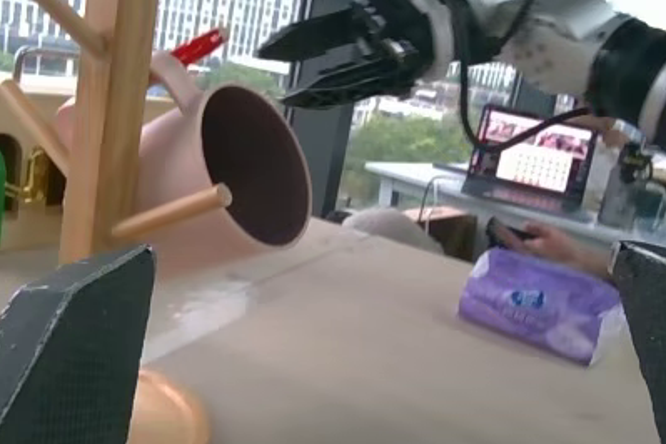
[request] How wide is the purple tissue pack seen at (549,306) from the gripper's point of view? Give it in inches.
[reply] 4.4
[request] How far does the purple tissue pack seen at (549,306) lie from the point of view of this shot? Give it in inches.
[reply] 21.8
